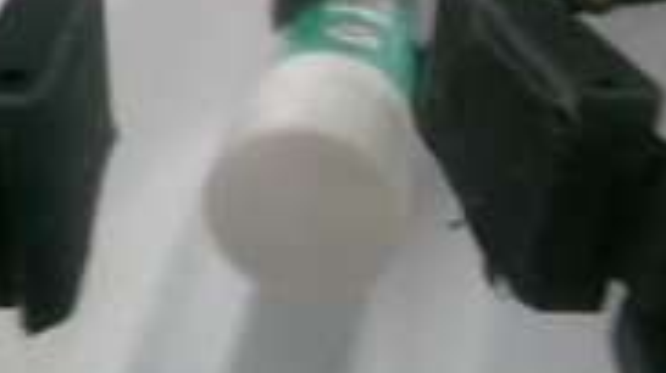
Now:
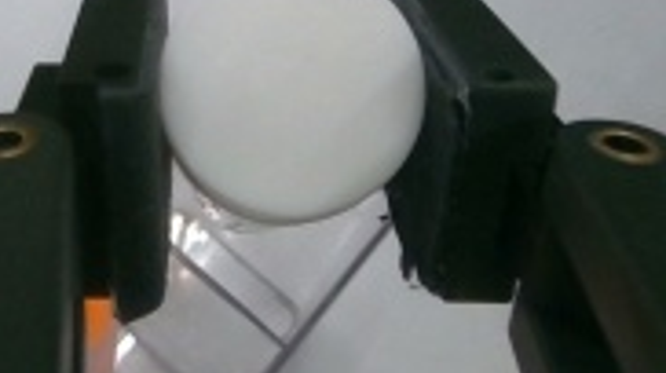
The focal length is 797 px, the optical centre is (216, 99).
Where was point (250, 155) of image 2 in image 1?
moved
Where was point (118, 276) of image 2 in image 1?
on the gripper
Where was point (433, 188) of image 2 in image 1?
on the gripper
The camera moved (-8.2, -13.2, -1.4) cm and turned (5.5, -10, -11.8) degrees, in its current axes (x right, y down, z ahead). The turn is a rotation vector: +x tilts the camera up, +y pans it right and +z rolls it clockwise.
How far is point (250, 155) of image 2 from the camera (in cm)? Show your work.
Match in image 1: it moved, so can't triangulate
Depth ≈ 9.4 cm
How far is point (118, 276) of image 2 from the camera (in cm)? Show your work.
Match in image 1: it moves with the camera, so can't triangulate
Depth ≈ 8.9 cm
